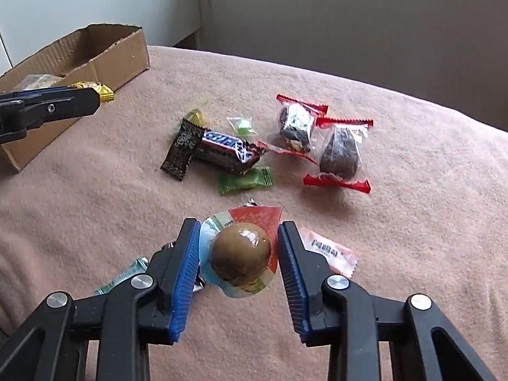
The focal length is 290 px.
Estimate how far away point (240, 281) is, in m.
0.108
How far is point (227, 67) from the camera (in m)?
0.385
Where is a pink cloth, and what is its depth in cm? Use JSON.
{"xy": [458, 221], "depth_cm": 19.2}
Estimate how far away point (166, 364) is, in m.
0.136
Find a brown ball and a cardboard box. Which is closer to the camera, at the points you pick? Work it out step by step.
Brown ball: at (240, 255), depth: about 10.8 cm
Cardboard box: at (109, 54), depth: about 32.3 cm
Depths: 10.8 < 32.3
Closer to the camera: brown ball
